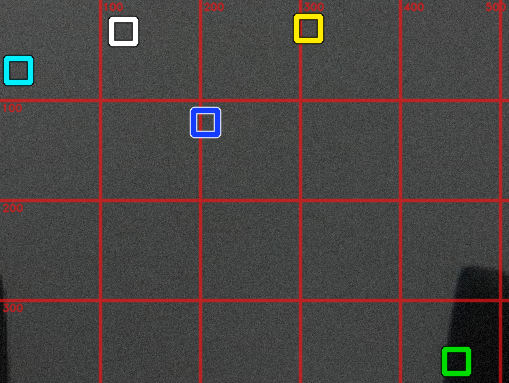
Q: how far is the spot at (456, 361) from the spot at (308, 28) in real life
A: around 39.5 centimetres
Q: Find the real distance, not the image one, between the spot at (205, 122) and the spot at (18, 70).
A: around 11.8 centimetres
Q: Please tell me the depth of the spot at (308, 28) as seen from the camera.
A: around 49.8 centimetres
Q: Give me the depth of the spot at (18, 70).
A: around 48.4 centimetres
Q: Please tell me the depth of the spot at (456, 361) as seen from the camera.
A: around 12.1 centimetres
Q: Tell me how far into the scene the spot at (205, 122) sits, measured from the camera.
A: around 45.8 centimetres
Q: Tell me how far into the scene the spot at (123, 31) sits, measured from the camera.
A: around 50.0 centimetres
